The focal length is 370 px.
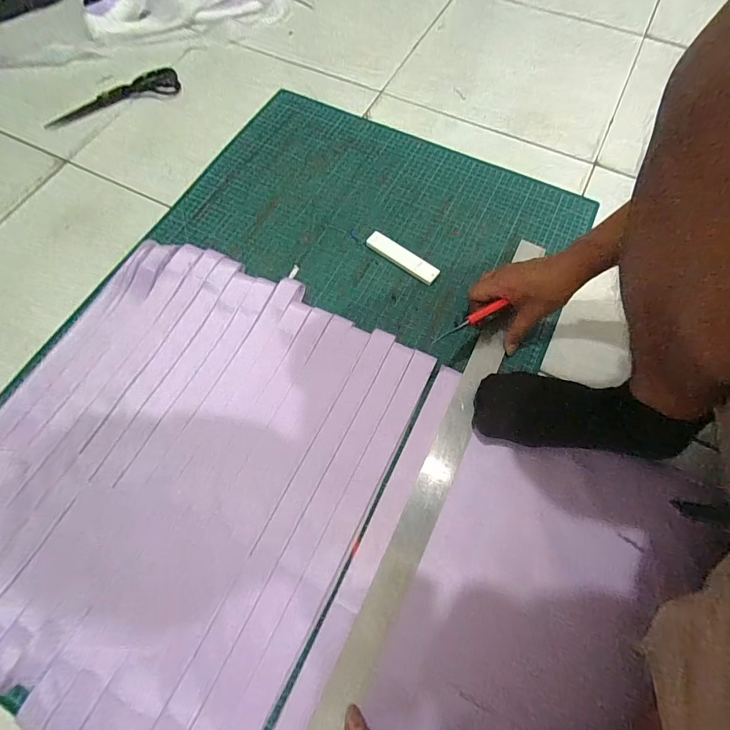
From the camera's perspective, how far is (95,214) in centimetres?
58.3

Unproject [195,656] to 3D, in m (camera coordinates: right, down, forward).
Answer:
(-0.166, 0.287, 0.365)

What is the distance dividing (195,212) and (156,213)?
6.8 centimetres

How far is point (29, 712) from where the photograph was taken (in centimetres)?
34.2

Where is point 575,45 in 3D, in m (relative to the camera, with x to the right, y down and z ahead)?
(0.419, -0.634, 0.737)

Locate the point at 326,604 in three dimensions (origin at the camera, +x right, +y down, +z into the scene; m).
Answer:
(-0.040, 0.250, 0.388)

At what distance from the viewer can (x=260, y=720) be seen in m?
0.349

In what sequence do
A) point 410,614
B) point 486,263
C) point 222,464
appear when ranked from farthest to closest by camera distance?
1. point 486,263
2. point 222,464
3. point 410,614

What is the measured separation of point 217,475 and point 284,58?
0.777 meters

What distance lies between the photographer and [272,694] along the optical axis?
359 mm

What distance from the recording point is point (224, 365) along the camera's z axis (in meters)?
0.461

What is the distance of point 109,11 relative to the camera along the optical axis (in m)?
0.716

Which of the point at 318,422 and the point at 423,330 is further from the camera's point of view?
the point at 423,330

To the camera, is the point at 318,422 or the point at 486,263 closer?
the point at 318,422

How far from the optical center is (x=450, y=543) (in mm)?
424

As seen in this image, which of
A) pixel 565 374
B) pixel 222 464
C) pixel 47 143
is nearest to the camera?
pixel 222 464

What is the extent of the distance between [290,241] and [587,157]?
52.6cm

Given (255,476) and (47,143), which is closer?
(255,476)

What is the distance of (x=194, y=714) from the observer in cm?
34.3

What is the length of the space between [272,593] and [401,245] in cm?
47.2

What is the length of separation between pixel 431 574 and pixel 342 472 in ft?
0.483

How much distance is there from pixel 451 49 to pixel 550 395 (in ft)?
2.478

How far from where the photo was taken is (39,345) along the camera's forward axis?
497 millimetres
